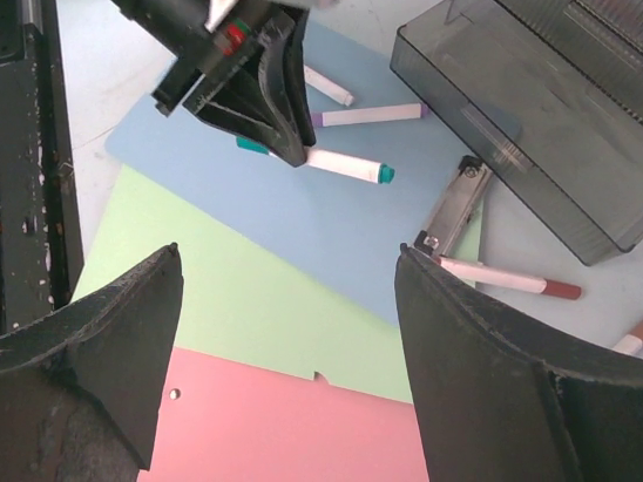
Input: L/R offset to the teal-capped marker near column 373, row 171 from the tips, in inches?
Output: right: 2.0 inches
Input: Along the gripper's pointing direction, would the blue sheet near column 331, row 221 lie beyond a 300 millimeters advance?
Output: nope
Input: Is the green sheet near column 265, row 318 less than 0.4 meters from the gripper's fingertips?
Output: yep
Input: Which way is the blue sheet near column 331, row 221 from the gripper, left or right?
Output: right
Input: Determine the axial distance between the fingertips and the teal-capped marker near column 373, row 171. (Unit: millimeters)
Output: 129 millimeters
